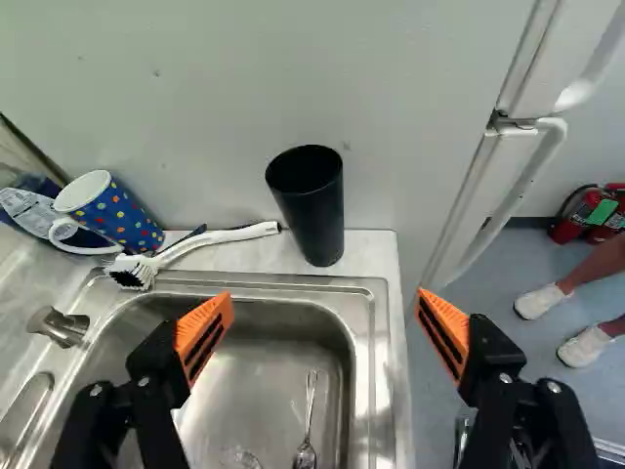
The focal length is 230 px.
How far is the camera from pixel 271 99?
25.6 centimetres

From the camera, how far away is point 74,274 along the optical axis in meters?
0.430

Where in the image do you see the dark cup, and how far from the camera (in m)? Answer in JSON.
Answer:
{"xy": [310, 210], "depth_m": 0.263}

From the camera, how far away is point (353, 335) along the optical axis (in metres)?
0.316

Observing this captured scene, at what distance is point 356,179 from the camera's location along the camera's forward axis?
33.0 cm

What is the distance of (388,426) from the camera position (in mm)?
260

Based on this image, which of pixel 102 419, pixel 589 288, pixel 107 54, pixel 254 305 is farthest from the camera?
pixel 589 288

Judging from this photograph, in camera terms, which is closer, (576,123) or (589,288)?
(576,123)

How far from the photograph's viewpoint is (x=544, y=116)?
0.239 m

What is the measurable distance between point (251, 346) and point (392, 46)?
53.4 centimetres

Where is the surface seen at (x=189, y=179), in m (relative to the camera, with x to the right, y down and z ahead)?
(-0.208, -0.102, 0.369)

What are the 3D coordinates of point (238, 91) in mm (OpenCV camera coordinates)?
(-90, -167, 254)

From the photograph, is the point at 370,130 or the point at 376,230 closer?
the point at 370,130

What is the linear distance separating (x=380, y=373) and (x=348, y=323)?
7.1cm

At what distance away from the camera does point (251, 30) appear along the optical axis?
21.0 centimetres

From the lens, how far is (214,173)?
35.3cm

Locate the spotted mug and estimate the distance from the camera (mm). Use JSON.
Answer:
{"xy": [117, 216], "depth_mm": 367}

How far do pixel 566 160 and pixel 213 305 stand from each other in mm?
1522

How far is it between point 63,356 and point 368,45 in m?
0.584

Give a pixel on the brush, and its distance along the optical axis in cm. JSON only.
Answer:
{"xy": [203, 239], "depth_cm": 42.6}
